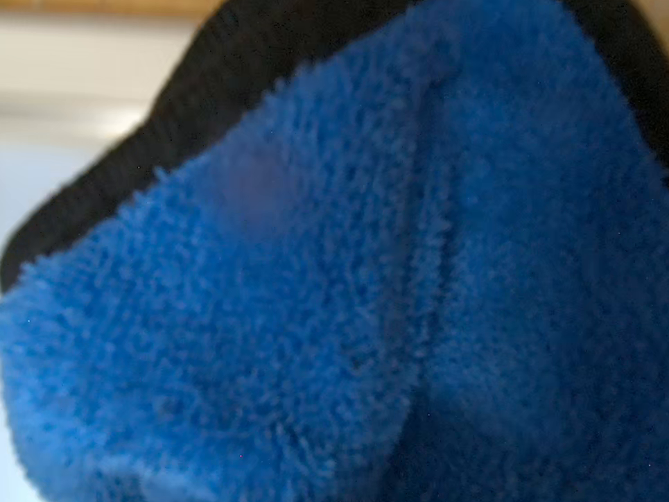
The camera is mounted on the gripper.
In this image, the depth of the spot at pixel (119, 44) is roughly 117 millimeters.
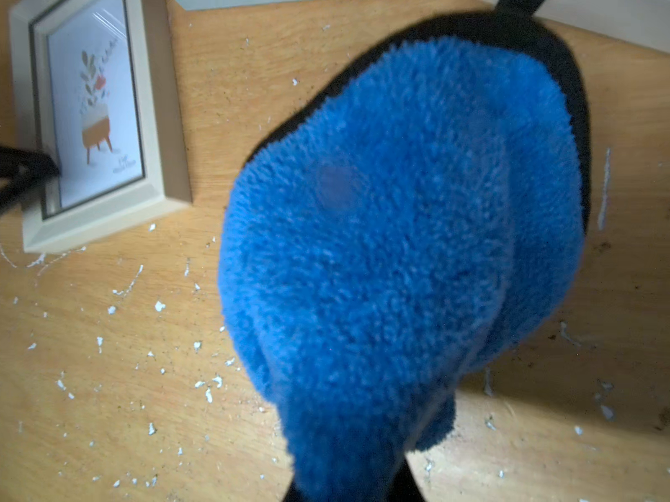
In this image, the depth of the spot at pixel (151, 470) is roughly 190 millimeters.
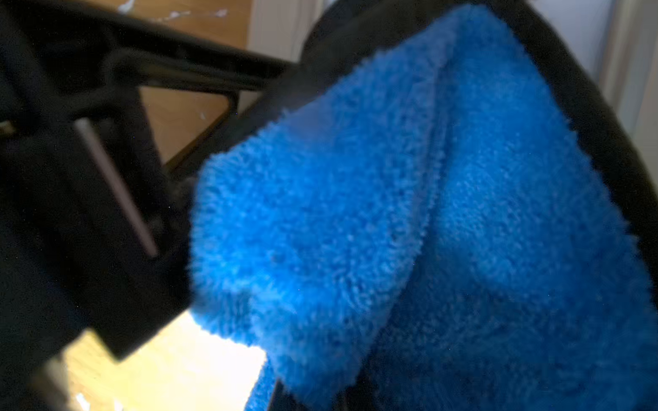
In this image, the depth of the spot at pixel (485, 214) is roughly 82 millimeters.
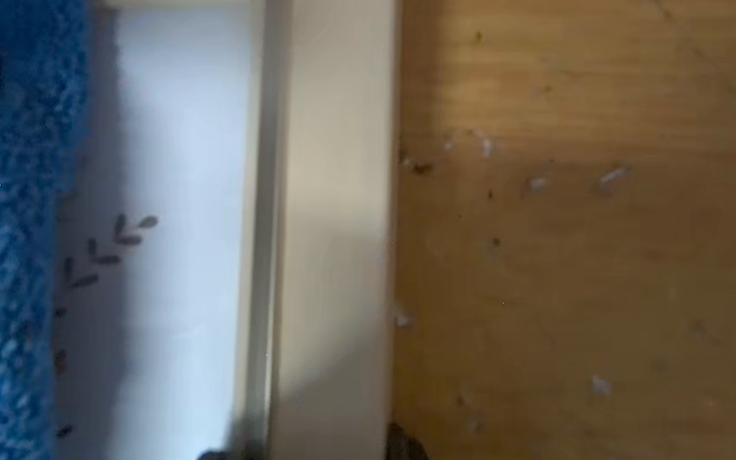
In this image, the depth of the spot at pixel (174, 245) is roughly 97 millimeters.
